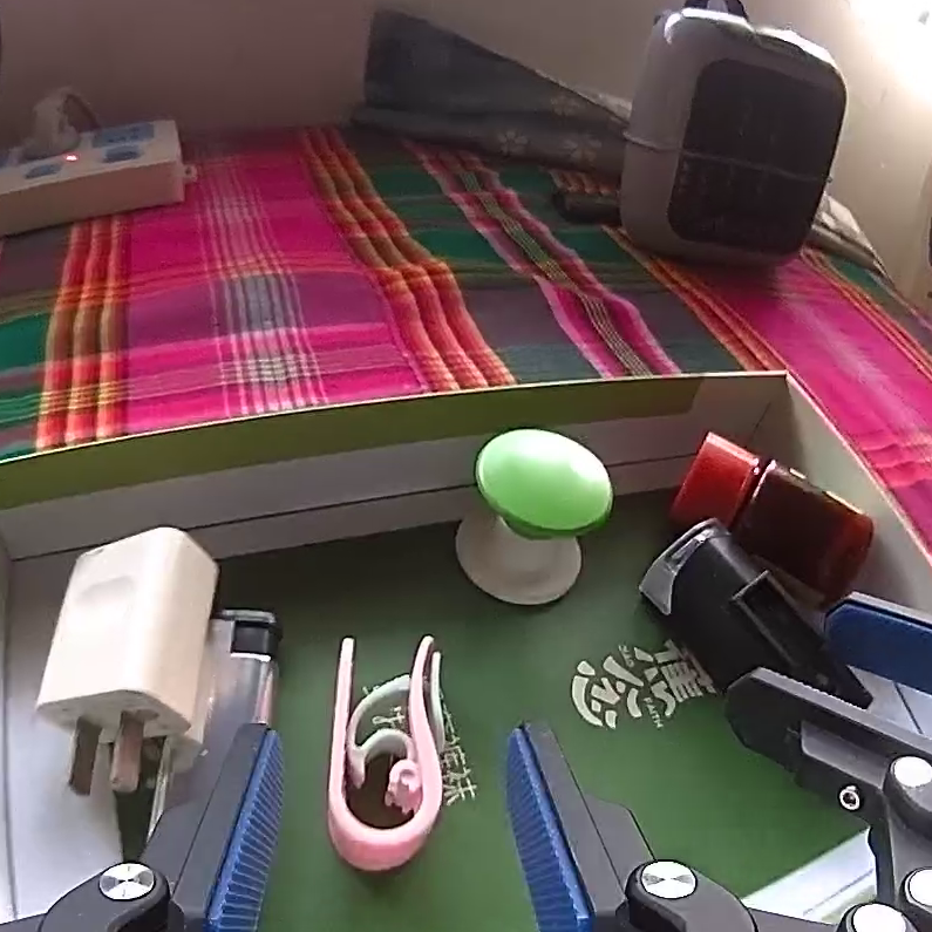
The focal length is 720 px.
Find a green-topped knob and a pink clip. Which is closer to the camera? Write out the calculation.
Green-topped knob: pixel (543, 487), depth ≈ 16.7 cm
Pink clip: pixel (413, 788), depth ≈ 13.5 cm
Depths: 13.5 < 16.7
Closer to the camera: pink clip
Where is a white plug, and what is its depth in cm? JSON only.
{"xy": [120, 682], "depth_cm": 13.0}
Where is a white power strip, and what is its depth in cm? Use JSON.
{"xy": [120, 169], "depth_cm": 30.0}
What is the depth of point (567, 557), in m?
0.190
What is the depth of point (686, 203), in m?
0.299
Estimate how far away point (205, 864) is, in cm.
8.2
